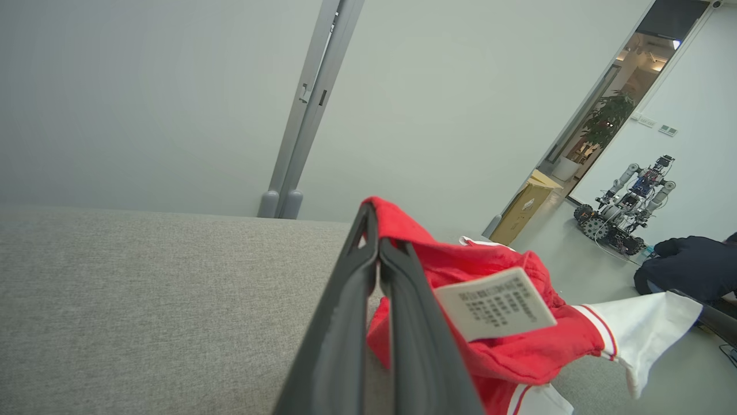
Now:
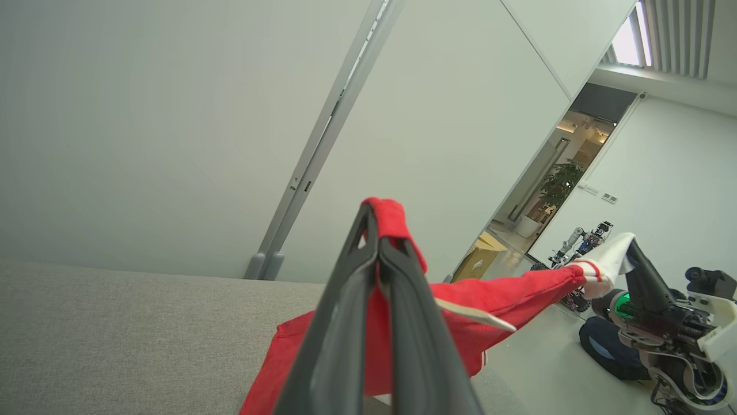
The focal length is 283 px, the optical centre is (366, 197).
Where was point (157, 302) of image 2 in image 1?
[80, 248]
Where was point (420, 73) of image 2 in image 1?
out of view
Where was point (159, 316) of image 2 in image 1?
[80, 269]
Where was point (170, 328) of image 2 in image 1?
[95, 289]
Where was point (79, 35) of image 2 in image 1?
out of view
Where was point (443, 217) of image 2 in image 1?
[496, 143]
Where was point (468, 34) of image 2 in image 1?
out of view
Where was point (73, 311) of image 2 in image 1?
out of view
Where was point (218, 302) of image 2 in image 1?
[193, 246]
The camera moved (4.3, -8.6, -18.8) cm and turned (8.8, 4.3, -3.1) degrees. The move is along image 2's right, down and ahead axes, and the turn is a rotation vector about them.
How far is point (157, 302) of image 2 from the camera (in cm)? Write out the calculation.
Same point in image 1: (80, 248)
Lens distortion: too large to triangulate
Depth by eye ≈ 37.4 cm
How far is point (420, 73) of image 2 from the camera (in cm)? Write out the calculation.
Same point in image 1: out of view, so can't triangulate
Depth by eye ≈ 72.6 cm
